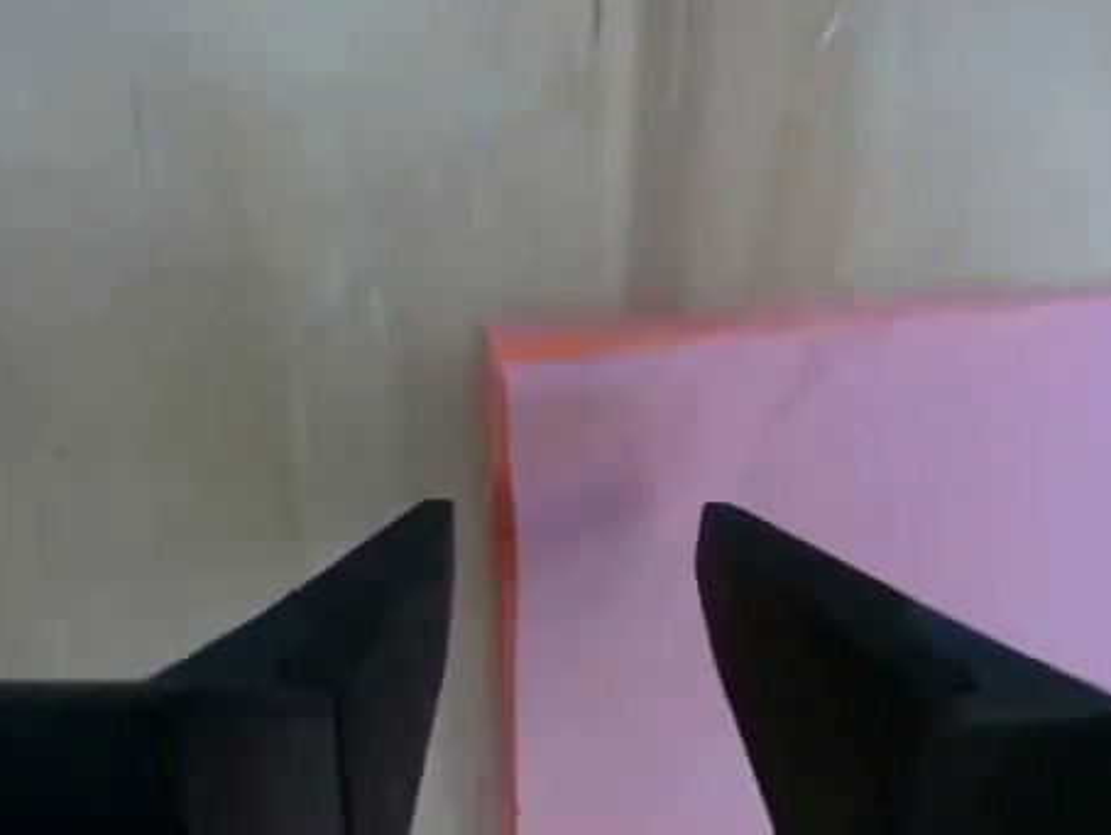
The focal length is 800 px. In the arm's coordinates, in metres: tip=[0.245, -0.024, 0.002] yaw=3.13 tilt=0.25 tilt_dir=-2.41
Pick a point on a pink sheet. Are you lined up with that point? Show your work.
Pink sheet: at (1021, 454)
Spot straight below the gripper: (561, 515)
Offset right in the image: about 0.084 m
Offset up in the image: about 0.005 m
Image right, in the arm's axes = (cos(yaw), sin(yaw)) = (cos(3.13), sin(3.13)) = (-1.000, 0.012)
Image up, in the arm's axes = (-sin(yaw), cos(yaw)) = (-0.012, -1.000)
Move = offset right * image right + offset up * image up = 0.084 * (-1.000, 0.012) + 0.005 * (-0.012, -1.000) = (-0.084, -0.004) m
Goal = tip + move = (0.245, -0.024) + (-0.084, -0.004) = (0.161, -0.028) m
Distance to move = sqrt((-0.084)^2 + (-0.004)^2) = 0.084 m
Lined up (within 0.02 m)? 0.084 >= 0.02, so no
